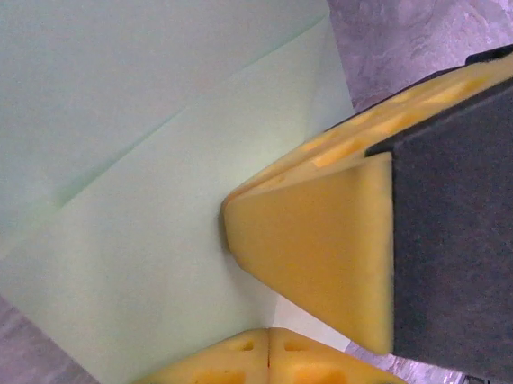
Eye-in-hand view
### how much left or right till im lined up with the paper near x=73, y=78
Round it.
0.03 m left

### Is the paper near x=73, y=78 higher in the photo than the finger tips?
yes

